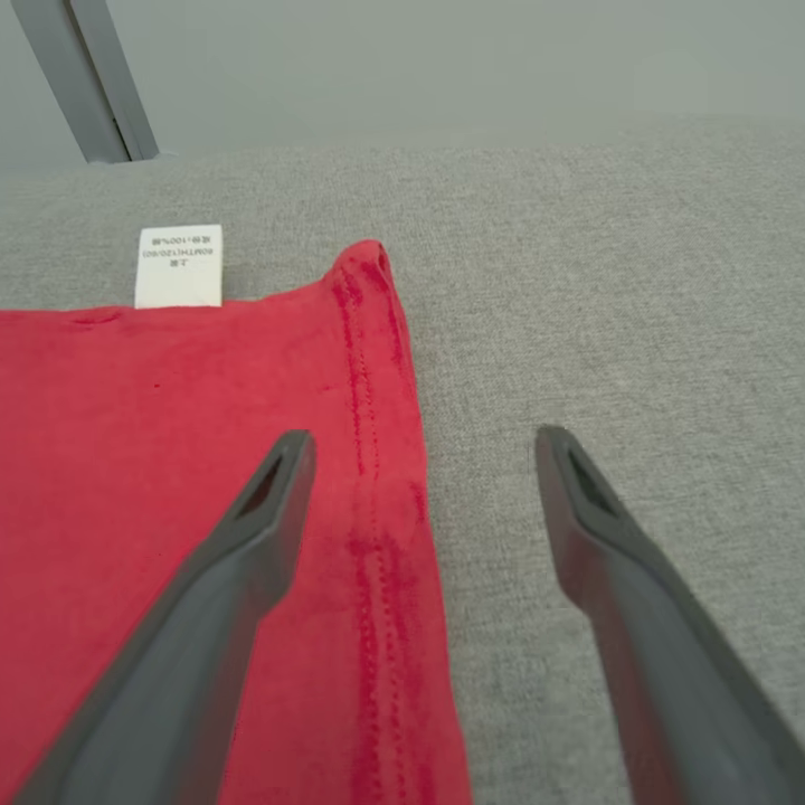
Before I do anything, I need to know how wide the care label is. around 2.7 centimeters
